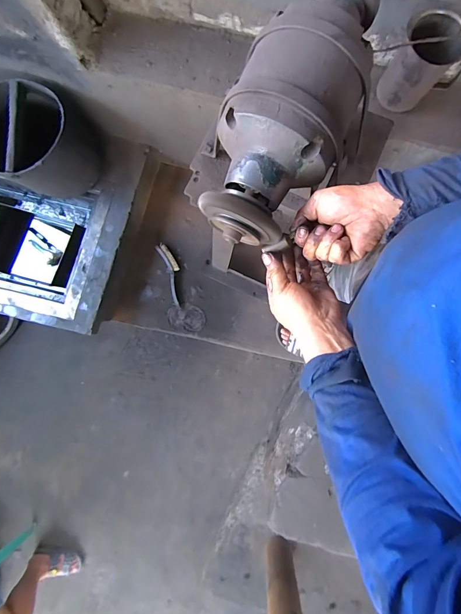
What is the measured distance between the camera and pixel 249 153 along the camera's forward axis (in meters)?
0.382

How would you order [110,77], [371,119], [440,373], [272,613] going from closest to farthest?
[440,373], [371,119], [110,77], [272,613]

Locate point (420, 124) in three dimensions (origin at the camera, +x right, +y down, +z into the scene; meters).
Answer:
(0.503, -0.483, 0.775)

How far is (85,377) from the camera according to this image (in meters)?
2.206

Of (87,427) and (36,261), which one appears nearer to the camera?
(36,261)

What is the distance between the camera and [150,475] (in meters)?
2.175

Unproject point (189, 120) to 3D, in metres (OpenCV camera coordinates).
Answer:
(-0.127, -0.601, 0.980)

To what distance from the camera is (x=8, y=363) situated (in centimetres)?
218.8

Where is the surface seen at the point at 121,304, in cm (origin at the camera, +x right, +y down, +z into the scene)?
(-42.2, -2.9, 134.3)

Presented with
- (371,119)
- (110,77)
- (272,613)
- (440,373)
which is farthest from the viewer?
(272,613)

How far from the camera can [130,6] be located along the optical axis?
0.798 meters

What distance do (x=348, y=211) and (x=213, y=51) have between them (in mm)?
755

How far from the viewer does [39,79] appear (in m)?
0.996

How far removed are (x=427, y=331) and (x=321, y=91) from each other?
29.0 centimetres

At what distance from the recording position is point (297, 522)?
51.01 inches

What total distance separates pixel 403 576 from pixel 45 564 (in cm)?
247.5

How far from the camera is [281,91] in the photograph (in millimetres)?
333

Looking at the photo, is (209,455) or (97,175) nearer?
(97,175)

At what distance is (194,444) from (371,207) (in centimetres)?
205.2

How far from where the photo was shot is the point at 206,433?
2.158 metres

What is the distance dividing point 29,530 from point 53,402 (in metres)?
0.702

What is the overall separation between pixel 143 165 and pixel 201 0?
1.944 feet

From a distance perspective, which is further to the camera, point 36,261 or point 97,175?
point 36,261
